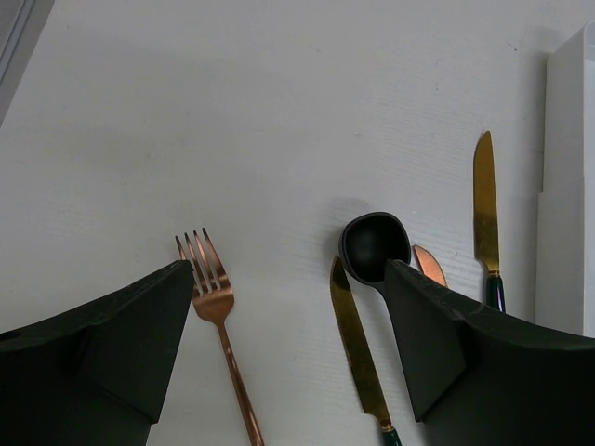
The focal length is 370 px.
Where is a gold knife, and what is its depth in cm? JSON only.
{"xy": [484, 178], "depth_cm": 28.2}
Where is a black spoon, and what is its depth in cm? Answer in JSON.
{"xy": [375, 239], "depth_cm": 24.6}
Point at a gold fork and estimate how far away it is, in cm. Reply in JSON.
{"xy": [214, 295], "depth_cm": 24.1}
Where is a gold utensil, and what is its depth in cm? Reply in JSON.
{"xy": [429, 259], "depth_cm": 26.4}
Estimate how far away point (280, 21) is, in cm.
29.4
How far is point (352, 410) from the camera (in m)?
0.238
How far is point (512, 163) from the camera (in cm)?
28.9
